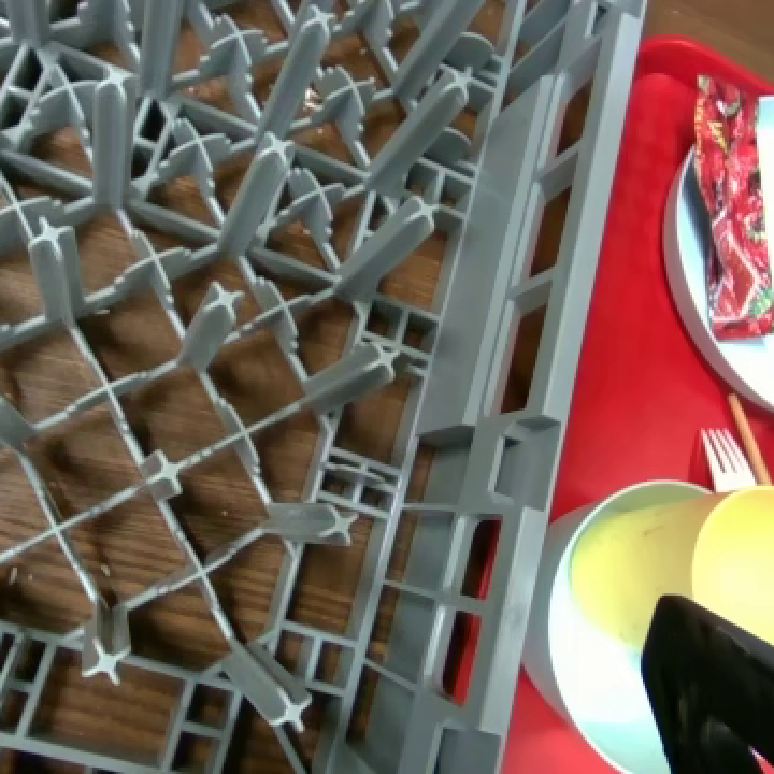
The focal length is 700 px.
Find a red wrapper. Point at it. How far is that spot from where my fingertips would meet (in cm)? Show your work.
Where the fingertips would meet: at (297, 635), depth ≈ 9.5 cm
Red wrapper: at (725, 108), depth ≈ 35.6 cm
Forward = object depth − fingertip depth = 35.6 − 9.5 = 26.1 cm
Right of the fingertips ≈ 21.8 cm
Down from the fingertips ≈ -17.8 cm
Total distance = √(forward² + right² + down²) = √(26.1² + 21.8² + (-17.8)²) = 38.4 cm
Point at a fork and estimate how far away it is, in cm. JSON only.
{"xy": [729, 471], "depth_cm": 34.7}
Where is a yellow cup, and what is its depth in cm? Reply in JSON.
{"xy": [744, 551], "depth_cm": 24.5}
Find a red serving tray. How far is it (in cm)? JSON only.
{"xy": [650, 390], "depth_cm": 35.0}
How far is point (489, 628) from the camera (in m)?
0.20
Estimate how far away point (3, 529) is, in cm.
25.9
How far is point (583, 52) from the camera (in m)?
0.28
